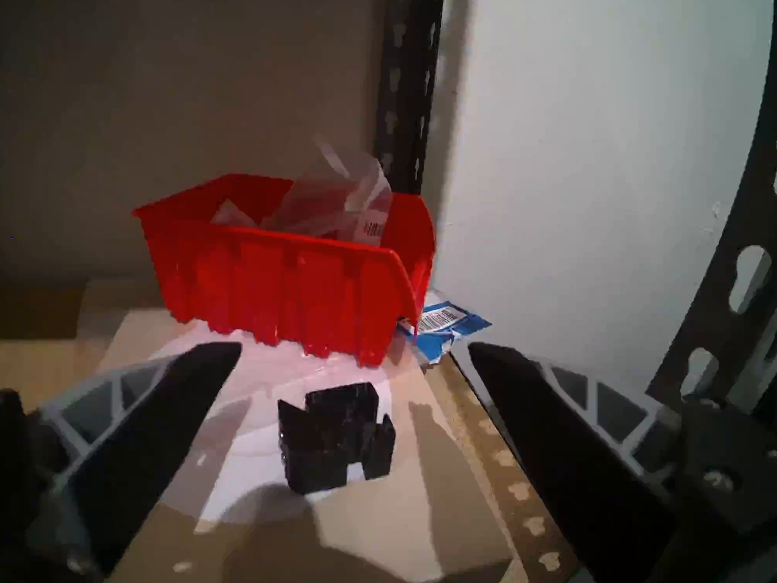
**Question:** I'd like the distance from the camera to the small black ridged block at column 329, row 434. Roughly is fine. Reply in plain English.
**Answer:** By my estimate, the small black ridged block at column 329, row 434 is 14cm from the camera.

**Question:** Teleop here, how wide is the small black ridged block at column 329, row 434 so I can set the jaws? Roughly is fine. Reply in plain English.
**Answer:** Side to side, the width of the small black ridged block at column 329, row 434 is about 4cm.

